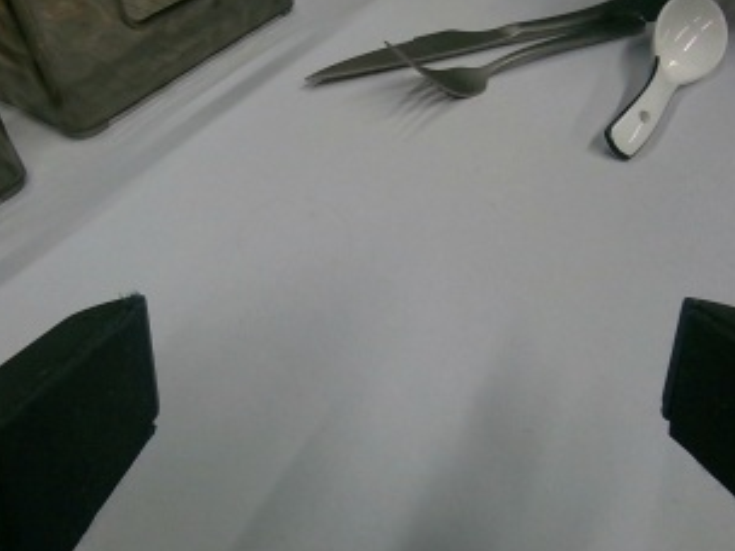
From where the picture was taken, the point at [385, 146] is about 22 cm away.
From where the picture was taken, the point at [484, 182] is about 21 cm away.
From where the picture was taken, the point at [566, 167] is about 22 cm away.
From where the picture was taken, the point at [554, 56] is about 28 cm away.
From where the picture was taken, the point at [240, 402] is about 15 cm away.
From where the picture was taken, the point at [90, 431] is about 7 cm away.
